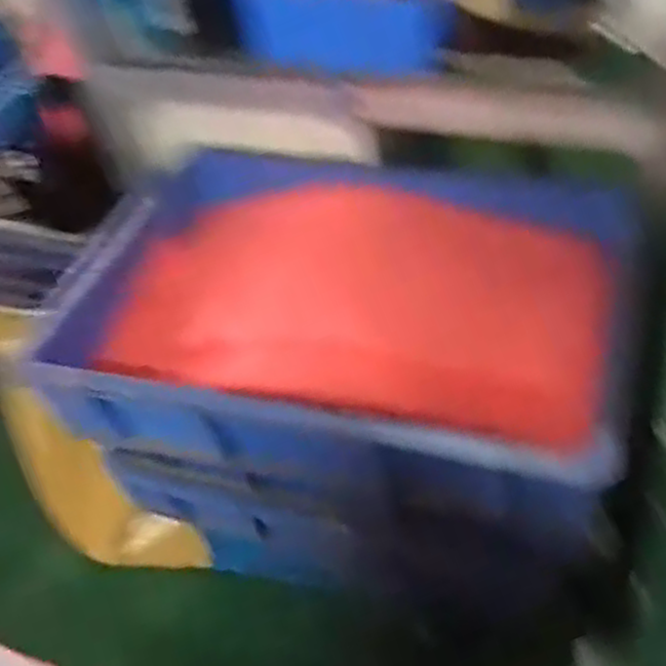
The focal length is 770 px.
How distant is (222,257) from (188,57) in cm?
23.7

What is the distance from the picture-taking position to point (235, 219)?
104.4 cm

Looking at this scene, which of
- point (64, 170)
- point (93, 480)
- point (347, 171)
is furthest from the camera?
point (64, 170)

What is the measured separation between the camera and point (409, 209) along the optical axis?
41.19 inches

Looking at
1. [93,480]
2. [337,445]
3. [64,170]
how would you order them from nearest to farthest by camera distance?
[337,445] → [93,480] → [64,170]

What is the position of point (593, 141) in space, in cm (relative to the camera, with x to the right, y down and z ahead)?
(29.3, -21.6, 84.9)

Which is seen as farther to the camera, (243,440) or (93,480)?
(93,480)

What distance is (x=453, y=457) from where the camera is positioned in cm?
68.4

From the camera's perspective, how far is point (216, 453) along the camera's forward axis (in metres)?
0.84

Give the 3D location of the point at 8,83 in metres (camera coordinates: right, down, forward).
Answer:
(-0.535, -0.414, 1.399)

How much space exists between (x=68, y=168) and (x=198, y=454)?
629 mm

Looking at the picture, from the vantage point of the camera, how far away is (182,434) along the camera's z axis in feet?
2.73

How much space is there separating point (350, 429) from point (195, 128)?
20.18 inches

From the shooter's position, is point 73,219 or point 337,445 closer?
point 337,445

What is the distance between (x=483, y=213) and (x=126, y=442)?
545mm

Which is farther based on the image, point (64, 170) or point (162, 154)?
point (64, 170)

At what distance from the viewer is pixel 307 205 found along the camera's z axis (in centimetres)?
105.5

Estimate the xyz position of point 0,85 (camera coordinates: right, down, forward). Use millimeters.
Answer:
(-551, -413, 1409)

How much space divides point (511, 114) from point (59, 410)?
0.59 metres

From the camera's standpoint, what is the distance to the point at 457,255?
1.08 metres

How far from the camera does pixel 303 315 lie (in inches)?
41.85

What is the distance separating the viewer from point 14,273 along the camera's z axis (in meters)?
1.30

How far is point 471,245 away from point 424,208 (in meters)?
0.09
